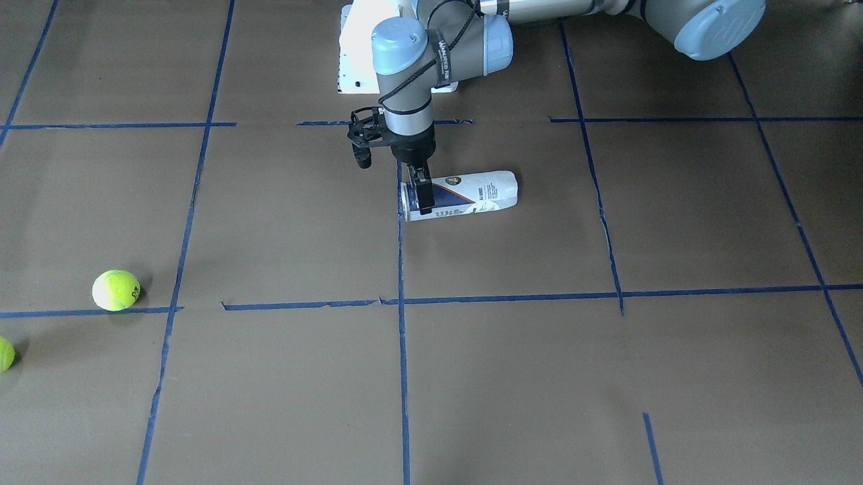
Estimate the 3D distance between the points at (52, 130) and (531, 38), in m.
1.057
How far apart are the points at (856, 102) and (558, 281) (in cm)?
87.3
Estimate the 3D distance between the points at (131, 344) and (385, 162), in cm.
55.9
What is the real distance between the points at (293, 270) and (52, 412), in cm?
42.6
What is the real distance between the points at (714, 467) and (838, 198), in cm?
63.8
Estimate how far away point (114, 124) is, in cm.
96.2
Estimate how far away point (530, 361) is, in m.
0.801
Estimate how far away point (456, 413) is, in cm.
75.9
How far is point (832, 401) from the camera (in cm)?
79.4
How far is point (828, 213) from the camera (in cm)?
95.7
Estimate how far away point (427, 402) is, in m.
0.765
